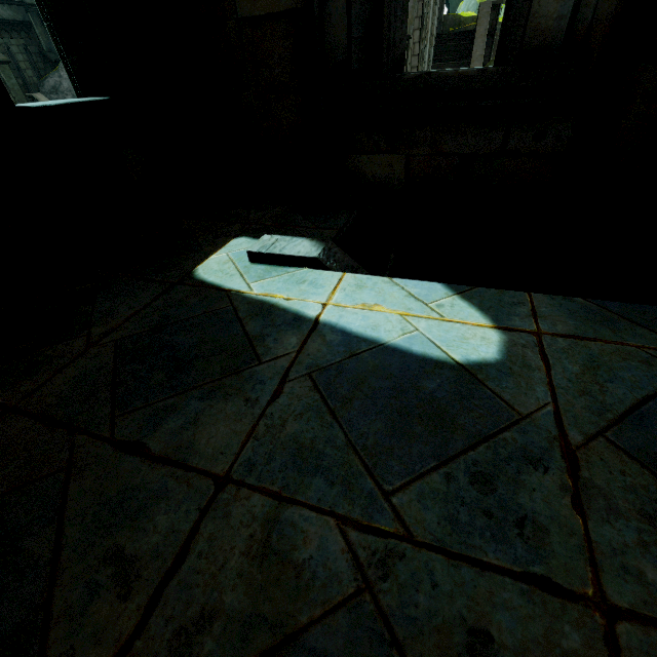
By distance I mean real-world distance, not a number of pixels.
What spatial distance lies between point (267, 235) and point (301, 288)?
63cm

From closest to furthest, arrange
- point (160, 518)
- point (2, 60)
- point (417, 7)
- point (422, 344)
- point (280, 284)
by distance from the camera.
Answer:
1. point (160, 518)
2. point (422, 344)
3. point (280, 284)
4. point (417, 7)
5. point (2, 60)

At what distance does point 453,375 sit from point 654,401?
0.63m

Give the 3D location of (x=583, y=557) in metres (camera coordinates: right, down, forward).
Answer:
(0.59, 0.53, 0.76)

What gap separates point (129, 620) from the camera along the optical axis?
73cm

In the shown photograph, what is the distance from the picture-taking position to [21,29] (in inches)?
621

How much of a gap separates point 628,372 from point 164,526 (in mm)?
1596

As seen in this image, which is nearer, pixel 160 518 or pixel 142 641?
pixel 142 641

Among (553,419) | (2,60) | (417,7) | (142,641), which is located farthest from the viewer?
(2,60)

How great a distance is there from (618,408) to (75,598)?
161 centimetres

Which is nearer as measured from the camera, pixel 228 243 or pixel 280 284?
pixel 280 284

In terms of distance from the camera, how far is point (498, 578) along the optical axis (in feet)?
2.44

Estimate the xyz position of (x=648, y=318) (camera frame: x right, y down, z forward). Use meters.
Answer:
(1.37, -0.04, 1.41)

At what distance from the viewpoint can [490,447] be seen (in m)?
0.99

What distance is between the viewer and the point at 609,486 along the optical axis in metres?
0.88

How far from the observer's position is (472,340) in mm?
1373

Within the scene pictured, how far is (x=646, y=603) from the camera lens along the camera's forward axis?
2.28 feet

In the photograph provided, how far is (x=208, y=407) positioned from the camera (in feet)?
3.88

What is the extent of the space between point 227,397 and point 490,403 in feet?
3.04

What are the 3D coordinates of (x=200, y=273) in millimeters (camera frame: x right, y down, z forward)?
(-778, -334, 1999)

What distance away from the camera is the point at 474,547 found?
2.60 ft

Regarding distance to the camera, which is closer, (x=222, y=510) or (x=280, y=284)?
(x=222, y=510)

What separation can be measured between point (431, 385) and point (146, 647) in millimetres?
1022
